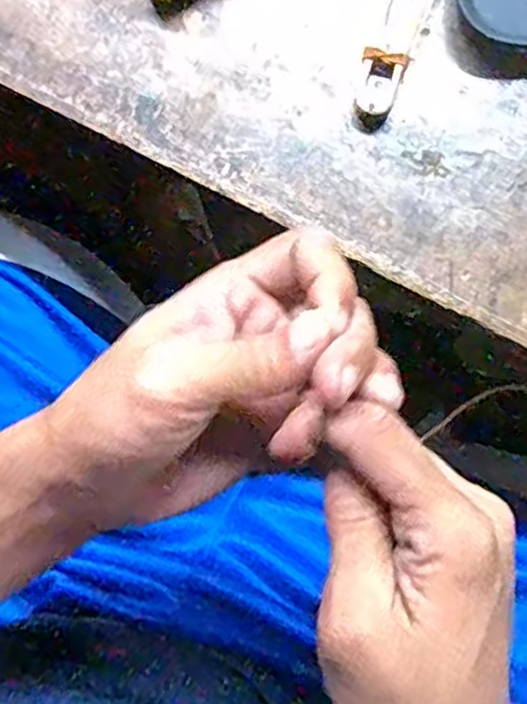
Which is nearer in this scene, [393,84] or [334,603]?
[334,603]

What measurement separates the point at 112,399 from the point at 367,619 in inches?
4.20

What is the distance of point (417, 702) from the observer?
0.758ft

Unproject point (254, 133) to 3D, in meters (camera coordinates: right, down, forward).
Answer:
(-0.004, -0.110, 0.344)

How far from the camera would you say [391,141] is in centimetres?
33.8

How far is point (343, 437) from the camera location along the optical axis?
23.7cm

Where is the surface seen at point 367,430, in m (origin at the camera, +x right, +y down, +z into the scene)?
(0.034, 0.023, 0.234)

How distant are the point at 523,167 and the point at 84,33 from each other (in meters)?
0.234

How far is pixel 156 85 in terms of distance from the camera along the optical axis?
1.143ft

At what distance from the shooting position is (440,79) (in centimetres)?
33.7

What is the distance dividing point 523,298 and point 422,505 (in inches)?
5.71

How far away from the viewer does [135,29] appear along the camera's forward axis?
1.145 ft

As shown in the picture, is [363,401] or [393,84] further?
[393,84]

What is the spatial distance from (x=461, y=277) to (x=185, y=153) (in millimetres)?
149

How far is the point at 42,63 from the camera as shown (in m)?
0.352

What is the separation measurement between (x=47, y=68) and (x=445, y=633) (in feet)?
1.007

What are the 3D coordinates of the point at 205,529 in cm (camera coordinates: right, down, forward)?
(-3.5, 10.9, 49.5)

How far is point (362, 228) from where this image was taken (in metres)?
0.339

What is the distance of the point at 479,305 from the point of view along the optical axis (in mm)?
334

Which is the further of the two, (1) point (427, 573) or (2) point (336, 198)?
(2) point (336, 198)

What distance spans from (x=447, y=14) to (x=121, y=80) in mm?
172
